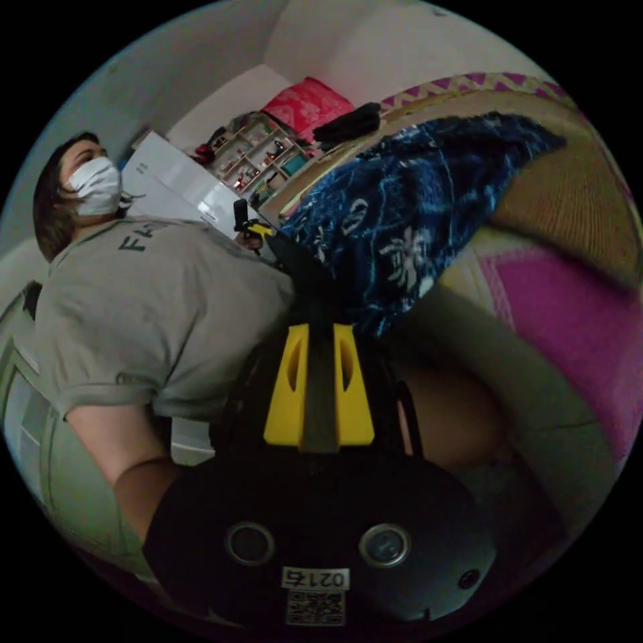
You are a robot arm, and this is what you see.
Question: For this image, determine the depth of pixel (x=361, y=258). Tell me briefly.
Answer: 24.5 cm, roughly.

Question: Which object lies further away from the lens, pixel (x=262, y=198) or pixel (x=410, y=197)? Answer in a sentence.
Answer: That's pixel (x=262, y=198).

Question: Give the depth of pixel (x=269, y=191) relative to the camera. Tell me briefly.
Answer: Around 230.1 cm.

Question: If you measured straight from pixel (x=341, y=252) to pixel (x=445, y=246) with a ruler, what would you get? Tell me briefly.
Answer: About 17.0 cm apart.

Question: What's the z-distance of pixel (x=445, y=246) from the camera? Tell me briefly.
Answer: Estimated at 15.0 cm.

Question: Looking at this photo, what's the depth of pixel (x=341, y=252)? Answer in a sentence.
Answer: It's about 28.9 cm away.

